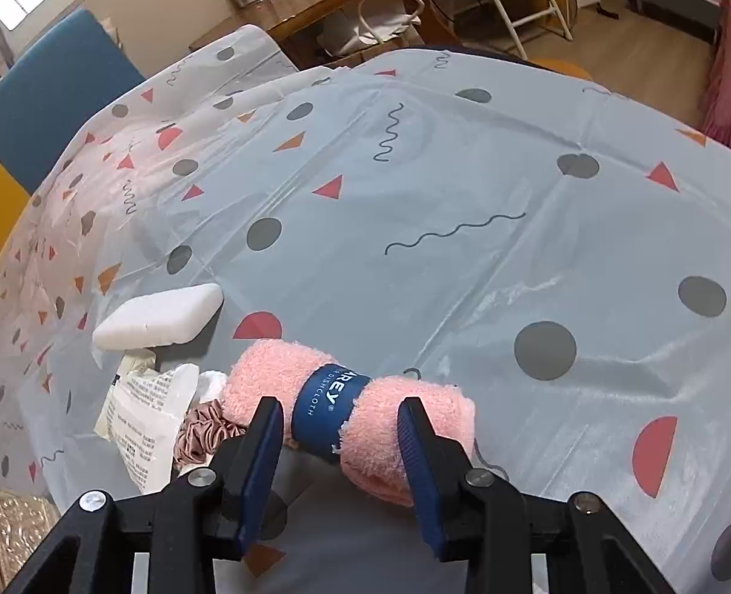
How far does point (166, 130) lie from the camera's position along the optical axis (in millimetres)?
406

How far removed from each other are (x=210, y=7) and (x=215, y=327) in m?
1.149

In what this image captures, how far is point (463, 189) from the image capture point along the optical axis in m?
0.237

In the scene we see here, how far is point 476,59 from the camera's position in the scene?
0.317 m

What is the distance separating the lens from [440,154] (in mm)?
260

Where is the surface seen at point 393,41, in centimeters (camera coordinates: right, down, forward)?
(7.3, -58.1, 70.2)

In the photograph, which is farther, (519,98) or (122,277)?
(122,277)

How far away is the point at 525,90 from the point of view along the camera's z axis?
0.270 m

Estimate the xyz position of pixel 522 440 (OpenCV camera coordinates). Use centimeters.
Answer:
(7.3, 6.6, 15.3)

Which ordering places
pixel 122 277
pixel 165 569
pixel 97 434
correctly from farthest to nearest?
1. pixel 122 277
2. pixel 97 434
3. pixel 165 569

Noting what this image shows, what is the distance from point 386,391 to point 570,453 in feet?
0.302

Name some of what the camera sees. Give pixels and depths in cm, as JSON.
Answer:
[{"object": "pink scrunchie", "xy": [205, 431], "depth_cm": 16.5}, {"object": "rolled pink dishcloth", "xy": [348, 416], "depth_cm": 14.9}]

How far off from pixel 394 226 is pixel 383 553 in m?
0.192

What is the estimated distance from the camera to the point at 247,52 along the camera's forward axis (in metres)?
0.510

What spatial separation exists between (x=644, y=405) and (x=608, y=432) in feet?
0.077

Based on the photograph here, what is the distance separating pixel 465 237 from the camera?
0.715 feet

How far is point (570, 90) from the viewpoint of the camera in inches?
10.01

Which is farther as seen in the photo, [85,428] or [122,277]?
[122,277]
